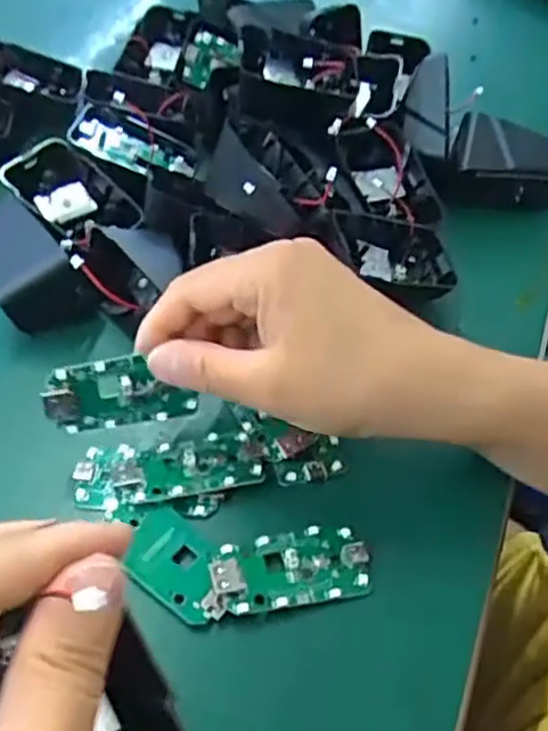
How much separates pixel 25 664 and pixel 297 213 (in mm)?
268

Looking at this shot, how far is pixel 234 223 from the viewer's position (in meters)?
0.37

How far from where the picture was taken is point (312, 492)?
0.31 m

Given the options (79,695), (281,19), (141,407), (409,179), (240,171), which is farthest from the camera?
(281,19)

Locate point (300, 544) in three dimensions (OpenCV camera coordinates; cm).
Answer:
(1.1, 7.4, 29.4)

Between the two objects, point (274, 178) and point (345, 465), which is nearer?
point (345, 465)

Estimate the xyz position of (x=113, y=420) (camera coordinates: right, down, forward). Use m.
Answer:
(-0.068, 0.024, 0.303)

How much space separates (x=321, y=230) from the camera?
36.2 cm

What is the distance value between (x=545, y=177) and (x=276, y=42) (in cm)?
16.8

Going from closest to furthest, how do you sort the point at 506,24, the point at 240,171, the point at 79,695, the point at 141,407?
the point at 79,695 → the point at 141,407 → the point at 240,171 → the point at 506,24

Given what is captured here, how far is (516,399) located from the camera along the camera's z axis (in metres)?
0.28

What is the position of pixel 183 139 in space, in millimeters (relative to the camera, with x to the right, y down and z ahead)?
(-53, -131, 431)

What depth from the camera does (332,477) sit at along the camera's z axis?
1.044 ft

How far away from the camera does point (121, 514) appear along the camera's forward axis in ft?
0.96

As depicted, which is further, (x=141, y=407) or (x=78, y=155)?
(x=78, y=155)

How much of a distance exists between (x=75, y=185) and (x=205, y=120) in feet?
0.35

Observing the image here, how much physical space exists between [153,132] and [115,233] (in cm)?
10.7

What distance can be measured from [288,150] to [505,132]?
0.409ft

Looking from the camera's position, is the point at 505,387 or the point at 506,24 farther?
the point at 506,24

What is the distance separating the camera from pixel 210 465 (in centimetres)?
31.1

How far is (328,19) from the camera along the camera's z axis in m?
0.47

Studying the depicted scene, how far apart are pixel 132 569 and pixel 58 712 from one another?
0.477ft

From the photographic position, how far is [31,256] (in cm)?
34.1
